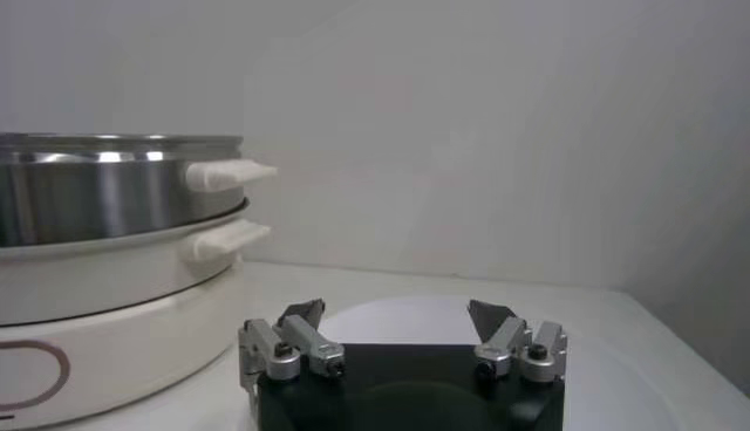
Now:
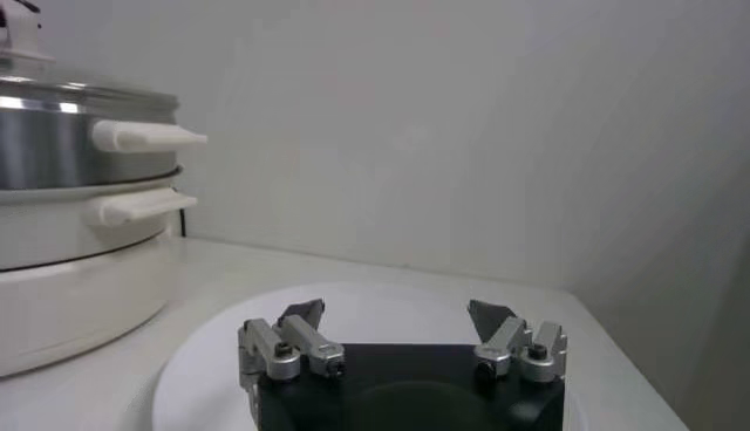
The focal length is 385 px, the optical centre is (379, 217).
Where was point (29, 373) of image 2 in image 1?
[138, 401]
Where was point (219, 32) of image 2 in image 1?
[262, 62]
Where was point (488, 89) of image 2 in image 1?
[528, 97]
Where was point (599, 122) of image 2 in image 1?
[644, 121]
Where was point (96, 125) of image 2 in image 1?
[189, 168]
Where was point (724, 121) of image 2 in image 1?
out of view
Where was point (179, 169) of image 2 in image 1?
[246, 201]
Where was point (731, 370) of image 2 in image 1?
out of view
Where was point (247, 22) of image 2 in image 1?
[288, 51]
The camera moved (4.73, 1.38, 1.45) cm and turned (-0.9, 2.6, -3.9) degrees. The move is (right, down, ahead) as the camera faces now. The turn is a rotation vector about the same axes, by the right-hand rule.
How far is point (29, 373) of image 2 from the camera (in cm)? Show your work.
In image 1: (138, 401)
Lens distortion: small
Corrected for the turn = (138, 401) rotated by (0.9, -2.6, 3.9) degrees = (103, 381)
Shift in x = 103 − 29 = 74 px
Pixels from centre = 103 − 379 = -276 px
Depth = (focal length × move right − pixels from centre × move ahead) / shift = (385 × 4.73 − (-276) × 1.45) / 74 = (1821.05 − (-400.2)) / 74 = 2221.25 / 74 = 30.0 cm
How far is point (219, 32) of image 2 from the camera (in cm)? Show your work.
In image 1: (262, 62)
Lens distortion: small
Corrected for the turn = (262, 62) rotated by (0.9, -2.6, 3.9) degrees = (253, 44)
Shift in x = 253 − 219 = 34 px
Pixels from centre = 253 − 379 = -126 px
Depth = (focal length × move right − pixels from centre × move ahead) / shift = (385 × 4.73 − (-126) × 1.45) / 34 = (1821.05 − (-182.7)) / 34 = 2003.75 / 34 = 58.9 cm
